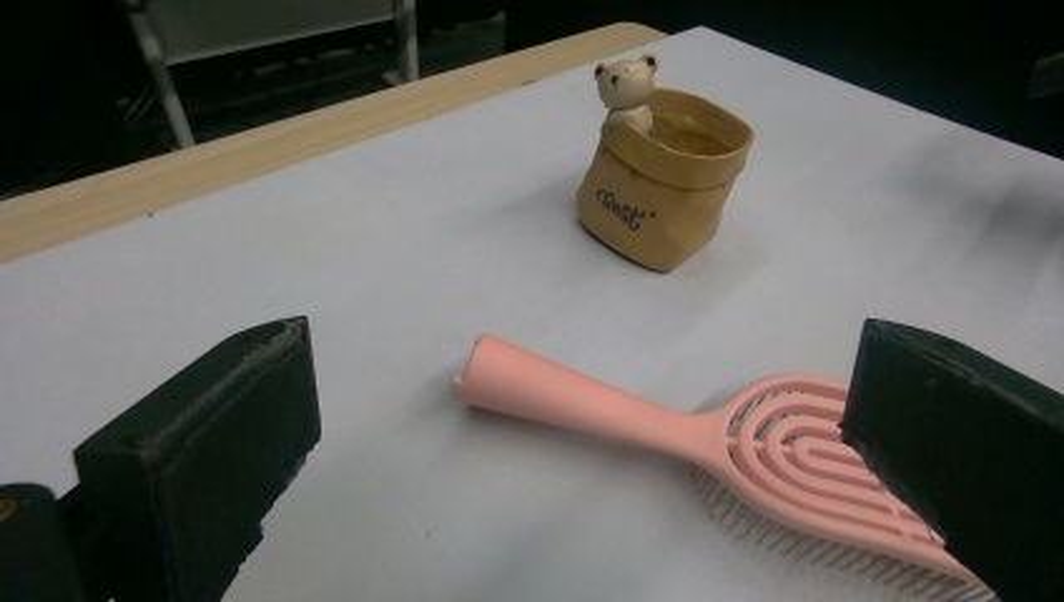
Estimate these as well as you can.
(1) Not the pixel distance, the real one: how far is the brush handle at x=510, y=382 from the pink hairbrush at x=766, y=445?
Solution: 4.0 inches
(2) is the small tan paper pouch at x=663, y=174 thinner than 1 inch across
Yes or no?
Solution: no
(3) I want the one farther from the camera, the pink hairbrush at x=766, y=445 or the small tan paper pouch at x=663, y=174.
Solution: the small tan paper pouch
